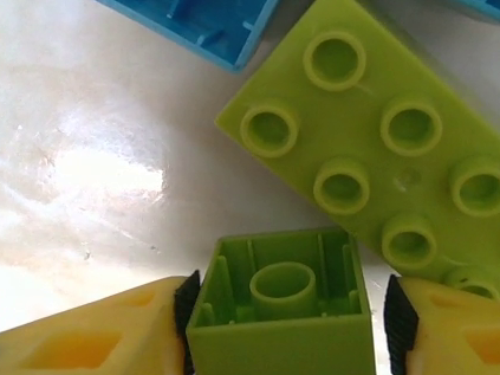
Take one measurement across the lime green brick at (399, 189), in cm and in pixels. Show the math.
Physical size ~ 3.1 cm
Edges: (359, 239), (470, 106)
Size in the image = sqrt((470 - 359)**2 + (239 - 106)**2) = 173 px
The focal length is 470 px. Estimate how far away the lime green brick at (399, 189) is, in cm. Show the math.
Distance = focal length * physical size / size in the image = 470 * 3.1 / 173 = 8.4 cm
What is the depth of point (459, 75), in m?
0.096
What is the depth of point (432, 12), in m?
0.093
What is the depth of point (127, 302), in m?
0.078
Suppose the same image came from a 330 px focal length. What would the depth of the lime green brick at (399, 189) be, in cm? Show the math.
Distance = focal length * physical size / size in the image = 330 * 3.1 / 173 = 5.9 cm
